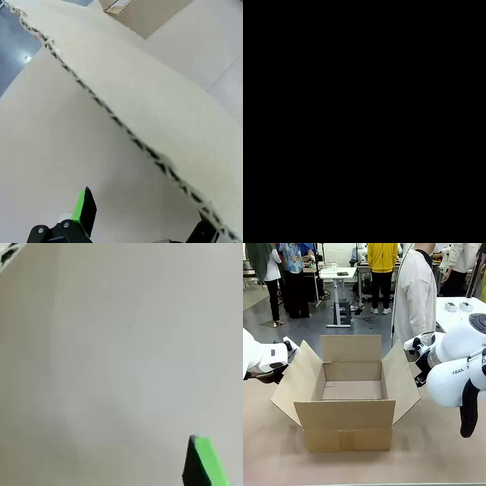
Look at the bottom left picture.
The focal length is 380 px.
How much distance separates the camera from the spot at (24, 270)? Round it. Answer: Approximately 25 centimeters.
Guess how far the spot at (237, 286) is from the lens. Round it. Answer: Looks like 29 centimeters.
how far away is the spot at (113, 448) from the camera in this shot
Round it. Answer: The camera is 25 centimeters from the spot at (113, 448).
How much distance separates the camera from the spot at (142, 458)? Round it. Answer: Roughly 26 centimeters.
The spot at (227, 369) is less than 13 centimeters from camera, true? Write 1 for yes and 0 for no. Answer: 0
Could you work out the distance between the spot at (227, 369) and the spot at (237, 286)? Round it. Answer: 7 centimeters or so.
